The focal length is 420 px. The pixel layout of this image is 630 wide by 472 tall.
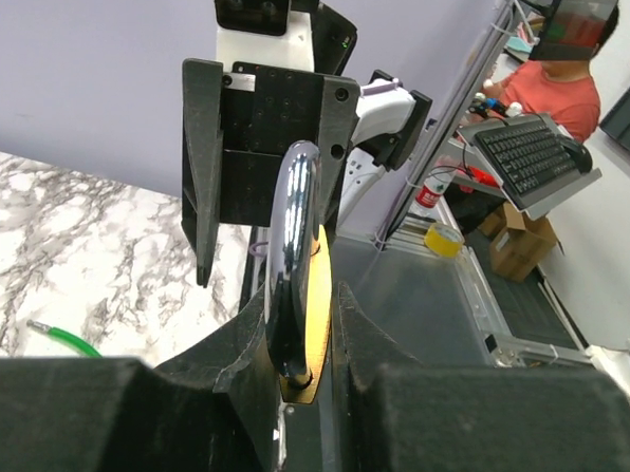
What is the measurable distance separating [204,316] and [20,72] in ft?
1.807

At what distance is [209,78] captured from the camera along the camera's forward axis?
22.7 cm

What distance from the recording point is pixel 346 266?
0.907m

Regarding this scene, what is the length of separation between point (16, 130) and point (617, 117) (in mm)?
2869

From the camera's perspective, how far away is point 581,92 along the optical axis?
1.358 metres

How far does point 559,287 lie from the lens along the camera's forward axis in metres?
2.586

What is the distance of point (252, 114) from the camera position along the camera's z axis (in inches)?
9.87

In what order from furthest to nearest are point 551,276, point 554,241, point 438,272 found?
point 551,276 → point 554,241 → point 438,272

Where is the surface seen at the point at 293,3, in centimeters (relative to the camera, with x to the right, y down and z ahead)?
(-1.2, -13.2, 23.4)

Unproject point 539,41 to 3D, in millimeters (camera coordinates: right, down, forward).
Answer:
(314, -272, 566)

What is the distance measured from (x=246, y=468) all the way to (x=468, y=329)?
90.2cm

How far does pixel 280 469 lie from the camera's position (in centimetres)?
54.1

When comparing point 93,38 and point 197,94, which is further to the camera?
point 93,38

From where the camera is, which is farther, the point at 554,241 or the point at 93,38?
the point at 554,241

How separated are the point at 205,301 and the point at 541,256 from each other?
239.2cm

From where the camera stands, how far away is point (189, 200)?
0.809 feet

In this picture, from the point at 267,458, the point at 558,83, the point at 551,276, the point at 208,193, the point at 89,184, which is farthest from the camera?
the point at 551,276

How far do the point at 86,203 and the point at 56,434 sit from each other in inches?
34.21

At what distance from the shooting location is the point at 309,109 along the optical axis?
9.89 inches

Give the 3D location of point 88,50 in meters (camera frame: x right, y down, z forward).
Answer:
(-0.396, -0.325, 0.728)

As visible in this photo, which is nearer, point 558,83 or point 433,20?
point 433,20

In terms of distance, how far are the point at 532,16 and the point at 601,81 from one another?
252.4cm

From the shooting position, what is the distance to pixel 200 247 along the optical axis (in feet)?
0.682
